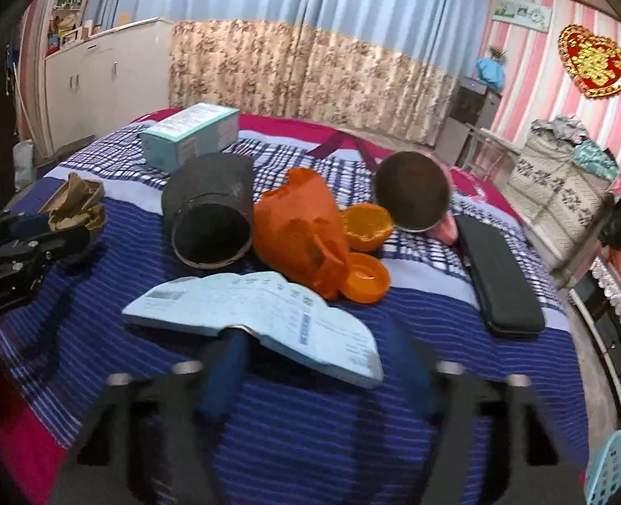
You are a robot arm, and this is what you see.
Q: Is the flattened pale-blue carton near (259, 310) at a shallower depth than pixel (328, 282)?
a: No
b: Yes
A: b
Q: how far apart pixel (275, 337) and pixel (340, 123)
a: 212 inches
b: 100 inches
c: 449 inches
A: b
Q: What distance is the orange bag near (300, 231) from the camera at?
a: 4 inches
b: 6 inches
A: b
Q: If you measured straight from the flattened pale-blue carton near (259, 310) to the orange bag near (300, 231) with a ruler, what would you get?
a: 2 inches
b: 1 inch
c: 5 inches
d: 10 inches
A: a
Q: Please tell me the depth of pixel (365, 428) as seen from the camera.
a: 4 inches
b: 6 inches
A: a
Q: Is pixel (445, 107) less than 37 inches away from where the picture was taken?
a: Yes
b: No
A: b
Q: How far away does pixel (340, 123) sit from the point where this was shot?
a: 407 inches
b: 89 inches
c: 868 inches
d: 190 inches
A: b
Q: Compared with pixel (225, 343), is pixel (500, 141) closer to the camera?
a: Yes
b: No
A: b
